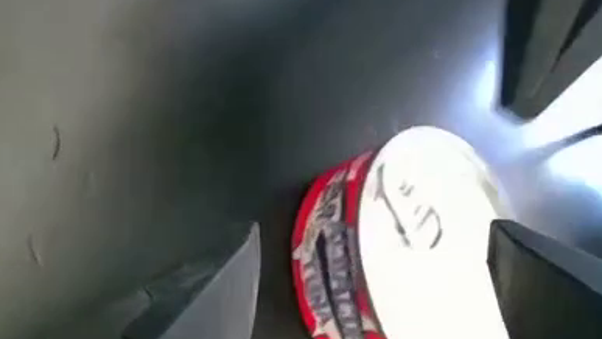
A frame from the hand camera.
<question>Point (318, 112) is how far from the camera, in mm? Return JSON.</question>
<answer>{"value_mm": 185}</answer>
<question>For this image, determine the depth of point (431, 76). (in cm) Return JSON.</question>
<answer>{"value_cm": 24.5}</answer>
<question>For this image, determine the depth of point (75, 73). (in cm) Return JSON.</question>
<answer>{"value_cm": 13.3}</answer>
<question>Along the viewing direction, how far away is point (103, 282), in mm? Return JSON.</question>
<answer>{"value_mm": 122}</answer>
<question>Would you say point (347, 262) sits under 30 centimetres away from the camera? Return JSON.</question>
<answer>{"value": true}</answer>
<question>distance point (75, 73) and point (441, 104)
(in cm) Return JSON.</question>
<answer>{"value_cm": 16.7}</answer>
